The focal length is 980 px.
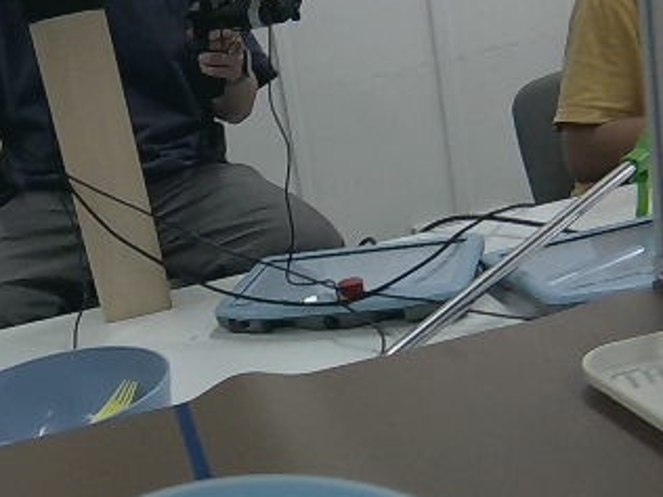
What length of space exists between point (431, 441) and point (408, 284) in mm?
454

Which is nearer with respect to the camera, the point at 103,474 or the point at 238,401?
the point at 103,474

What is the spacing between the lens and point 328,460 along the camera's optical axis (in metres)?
0.516

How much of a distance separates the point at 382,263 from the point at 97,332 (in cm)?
31.5

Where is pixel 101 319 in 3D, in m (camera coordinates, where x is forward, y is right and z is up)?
(1.071, -0.257, -0.079)

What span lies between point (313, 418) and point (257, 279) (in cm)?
49.7

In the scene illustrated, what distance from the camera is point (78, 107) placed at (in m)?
1.012

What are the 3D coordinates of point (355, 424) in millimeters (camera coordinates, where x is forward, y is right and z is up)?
(552, 14, -99)

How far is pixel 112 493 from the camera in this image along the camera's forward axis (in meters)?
0.515

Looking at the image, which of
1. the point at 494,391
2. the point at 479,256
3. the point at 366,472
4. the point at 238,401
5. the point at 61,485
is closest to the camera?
the point at 366,472

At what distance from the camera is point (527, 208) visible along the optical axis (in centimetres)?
116.2

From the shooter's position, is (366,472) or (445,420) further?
(445,420)

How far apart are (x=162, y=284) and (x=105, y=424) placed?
45.6 cm

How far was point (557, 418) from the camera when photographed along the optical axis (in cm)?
52.8

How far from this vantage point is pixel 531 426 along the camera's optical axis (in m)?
0.522

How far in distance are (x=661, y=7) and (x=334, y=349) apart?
0.404 metres

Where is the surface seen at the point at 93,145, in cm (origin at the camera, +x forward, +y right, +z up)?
(101.8, -25.1, 10.9)

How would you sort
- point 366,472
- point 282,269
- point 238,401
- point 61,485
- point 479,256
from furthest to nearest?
point 282,269 → point 479,256 → point 238,401 → point 61,485 → point 366,472

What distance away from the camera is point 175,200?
4.136ft

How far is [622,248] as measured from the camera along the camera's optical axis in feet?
3.126

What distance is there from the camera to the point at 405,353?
64.2 centimetres

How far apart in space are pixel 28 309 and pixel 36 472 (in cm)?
66.4

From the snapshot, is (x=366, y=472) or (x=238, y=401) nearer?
(x=366, y=472)
